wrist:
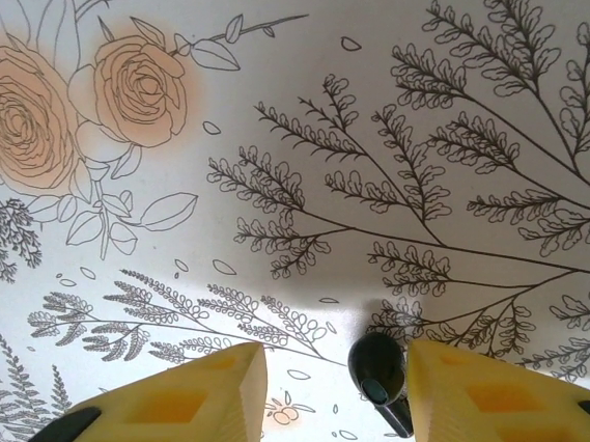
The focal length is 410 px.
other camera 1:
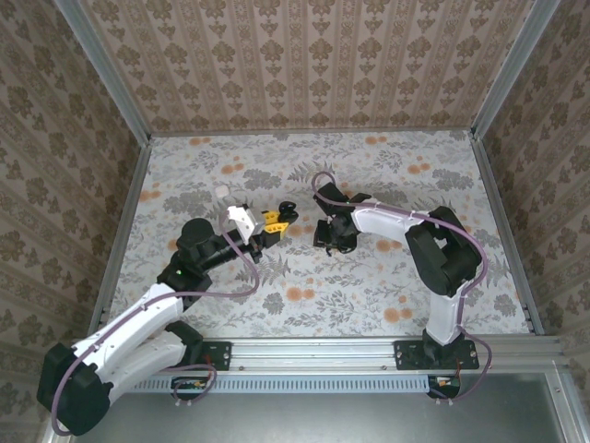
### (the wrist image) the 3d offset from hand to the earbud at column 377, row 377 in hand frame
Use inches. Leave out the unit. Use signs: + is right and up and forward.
0.4, -0.2, 0.0

